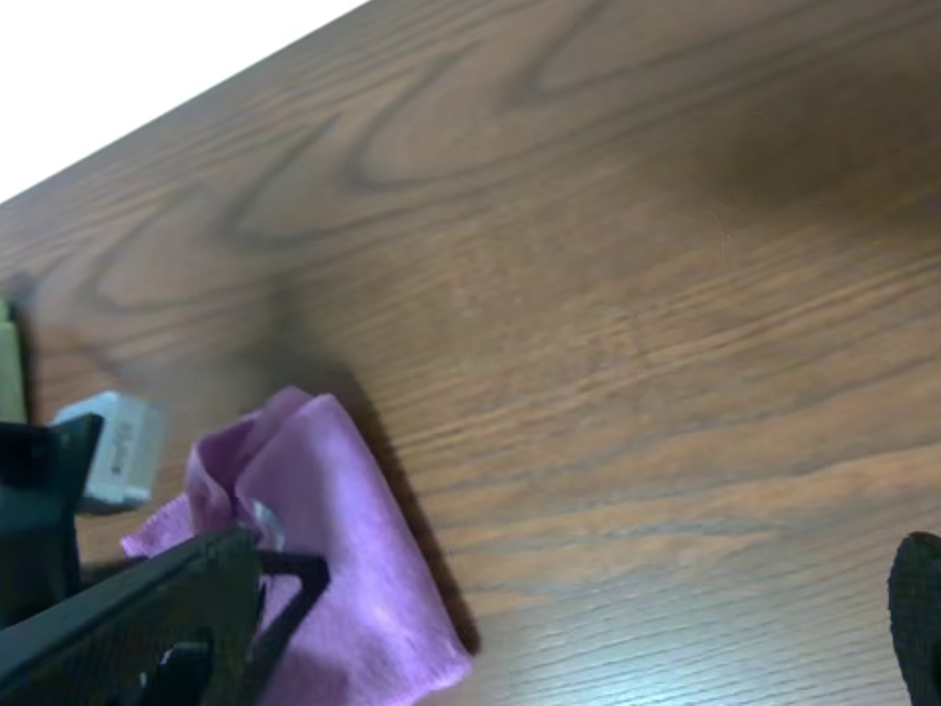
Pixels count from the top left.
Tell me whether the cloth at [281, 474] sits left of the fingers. Yes
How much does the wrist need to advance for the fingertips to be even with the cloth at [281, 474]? Still 19.3 cm.
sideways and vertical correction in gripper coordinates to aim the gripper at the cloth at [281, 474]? Move 14.3 cm to the left and 12.2 cm down.
